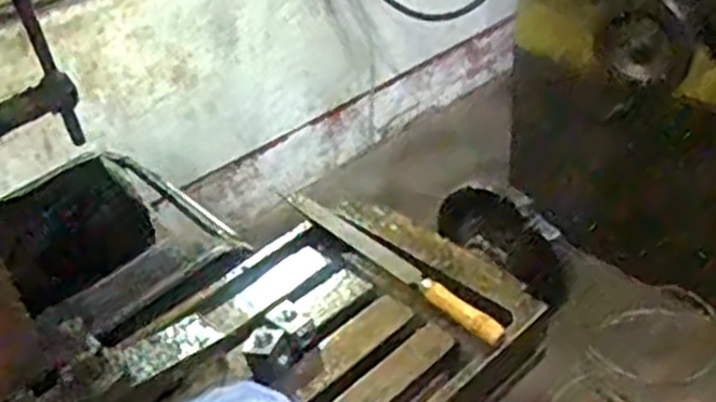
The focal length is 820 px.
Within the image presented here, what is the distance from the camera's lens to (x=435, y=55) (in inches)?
97.08

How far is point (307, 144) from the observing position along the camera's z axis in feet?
7.51

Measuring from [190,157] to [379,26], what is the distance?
651 mm

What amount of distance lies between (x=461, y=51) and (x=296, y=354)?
2.04 metres

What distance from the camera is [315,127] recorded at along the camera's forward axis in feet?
7.52

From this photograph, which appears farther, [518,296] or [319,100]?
[319,100]

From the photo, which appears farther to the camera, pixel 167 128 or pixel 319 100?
pixel 319 100

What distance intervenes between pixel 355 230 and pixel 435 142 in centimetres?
117.6

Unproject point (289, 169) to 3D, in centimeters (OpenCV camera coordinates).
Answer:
(-19.3, -8.9, 230.7)

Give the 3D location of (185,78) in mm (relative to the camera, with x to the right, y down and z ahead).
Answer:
(-398, -283, 1894)

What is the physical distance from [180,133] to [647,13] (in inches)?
44.01

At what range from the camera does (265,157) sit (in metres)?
2.28

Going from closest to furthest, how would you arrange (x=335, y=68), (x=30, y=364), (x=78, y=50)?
(x=30, y=364) < (x=78, y=50) < (x=335, y=68)

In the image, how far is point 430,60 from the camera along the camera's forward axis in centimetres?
246.5

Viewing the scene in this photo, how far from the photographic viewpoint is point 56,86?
45.0 centimetres

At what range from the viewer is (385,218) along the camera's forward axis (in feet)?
2.51

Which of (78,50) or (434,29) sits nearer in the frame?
(78,50)

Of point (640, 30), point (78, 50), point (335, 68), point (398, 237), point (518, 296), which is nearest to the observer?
point (518, 296)

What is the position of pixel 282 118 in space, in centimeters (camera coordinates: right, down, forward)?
(-19.8, -21.5, 213.7)

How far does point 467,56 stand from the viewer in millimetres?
2546

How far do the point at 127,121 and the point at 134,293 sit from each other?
1.17 metres

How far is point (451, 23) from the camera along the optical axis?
7.574 ft

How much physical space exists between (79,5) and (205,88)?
36.6cm
